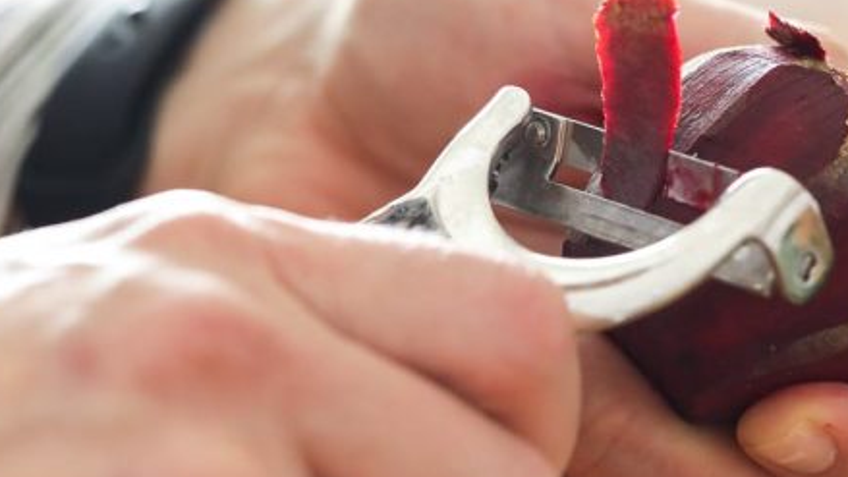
the metal blade depth (m) = 0.593
